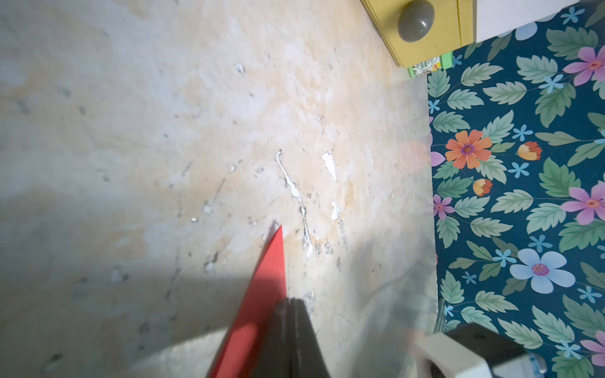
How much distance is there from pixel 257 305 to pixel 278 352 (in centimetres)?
2.6

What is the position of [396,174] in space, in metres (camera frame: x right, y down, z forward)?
(0.131, -0.018, 0.268)

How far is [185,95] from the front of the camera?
0.071 meters

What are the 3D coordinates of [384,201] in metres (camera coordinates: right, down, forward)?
(0.099, 0.012, 0.229)

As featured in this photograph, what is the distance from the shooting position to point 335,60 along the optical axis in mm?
157

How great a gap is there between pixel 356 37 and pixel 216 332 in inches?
8.70

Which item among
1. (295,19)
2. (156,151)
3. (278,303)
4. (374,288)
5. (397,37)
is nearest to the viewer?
(156,151)

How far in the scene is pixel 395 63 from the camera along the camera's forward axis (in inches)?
10.76

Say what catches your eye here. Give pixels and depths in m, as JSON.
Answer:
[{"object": "red sheet", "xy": [268, 272], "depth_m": 0.093}]

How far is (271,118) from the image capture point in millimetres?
102

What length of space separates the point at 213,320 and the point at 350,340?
118mm

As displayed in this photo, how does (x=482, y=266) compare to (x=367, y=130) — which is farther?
(x=482, y=266)

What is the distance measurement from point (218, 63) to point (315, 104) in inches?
2.66

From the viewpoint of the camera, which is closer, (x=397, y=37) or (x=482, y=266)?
(x=397, y=37)

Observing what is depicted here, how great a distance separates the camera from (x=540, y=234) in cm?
44.5

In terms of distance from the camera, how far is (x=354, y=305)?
159 mm

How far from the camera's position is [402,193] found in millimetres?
286

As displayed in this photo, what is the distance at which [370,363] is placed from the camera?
0.571 ft
